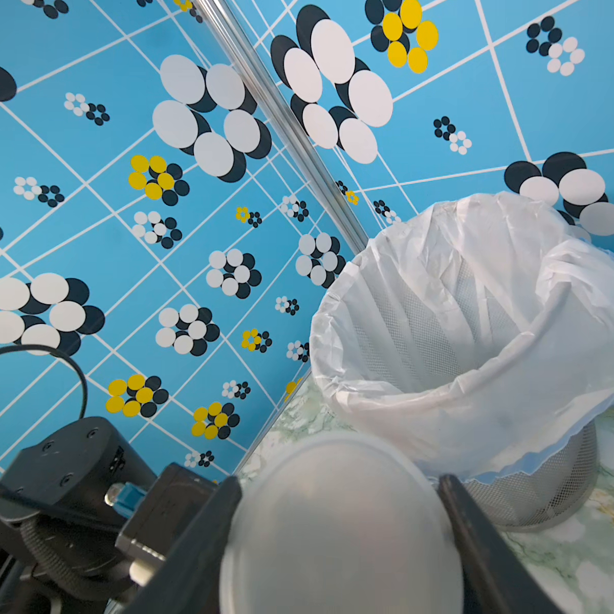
From the hand's current position, the white bag near (488, 329) is to the right.
The approach depth from the fingertips to the white bag near (488, 329) is about 311 mm.
